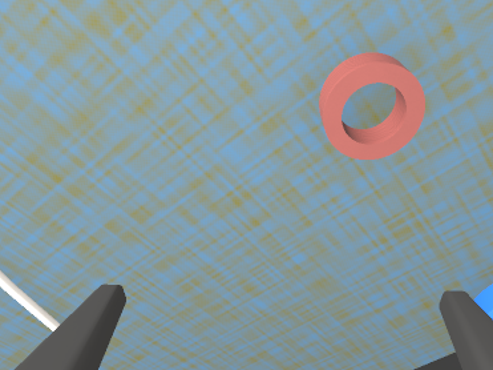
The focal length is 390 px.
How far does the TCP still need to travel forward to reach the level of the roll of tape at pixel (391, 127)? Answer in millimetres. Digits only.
116
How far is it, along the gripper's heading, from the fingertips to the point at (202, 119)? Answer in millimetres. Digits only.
122
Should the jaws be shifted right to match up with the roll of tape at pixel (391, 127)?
Yes.
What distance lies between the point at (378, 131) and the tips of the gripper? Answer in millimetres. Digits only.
131
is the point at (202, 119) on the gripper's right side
No.
